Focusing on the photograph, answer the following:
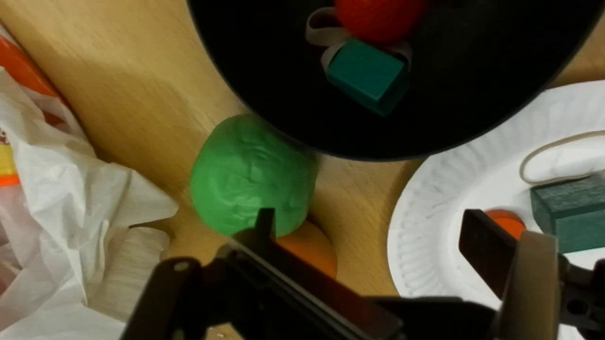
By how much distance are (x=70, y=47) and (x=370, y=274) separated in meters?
0.284

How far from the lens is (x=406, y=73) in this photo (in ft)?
0.591

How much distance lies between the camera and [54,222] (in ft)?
0.678

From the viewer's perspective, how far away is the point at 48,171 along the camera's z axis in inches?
8.08

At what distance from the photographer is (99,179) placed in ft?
0.716

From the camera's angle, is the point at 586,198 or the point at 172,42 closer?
the point at 586,198

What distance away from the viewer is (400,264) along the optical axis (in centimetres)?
26.0

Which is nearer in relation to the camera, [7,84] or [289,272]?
[289,272]

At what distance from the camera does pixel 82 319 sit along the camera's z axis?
237 mm

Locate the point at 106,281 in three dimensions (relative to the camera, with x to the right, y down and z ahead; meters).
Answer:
(-0.129, 0.072, 0.227)

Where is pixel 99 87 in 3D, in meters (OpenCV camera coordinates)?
(-0.151, -0.062, 0.256)

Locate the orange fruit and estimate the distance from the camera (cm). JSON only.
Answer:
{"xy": [312, 250], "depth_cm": 24.8}

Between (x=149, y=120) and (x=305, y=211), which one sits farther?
(x=149, y=120)

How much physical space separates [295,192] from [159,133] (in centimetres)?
13.2

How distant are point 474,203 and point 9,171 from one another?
337 mm

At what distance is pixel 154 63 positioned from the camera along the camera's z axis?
0.240 meters

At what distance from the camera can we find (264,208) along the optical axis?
0.489ft

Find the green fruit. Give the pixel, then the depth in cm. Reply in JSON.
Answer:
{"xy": [250, 174], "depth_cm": 18.6}

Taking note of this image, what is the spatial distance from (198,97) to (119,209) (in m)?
0.092
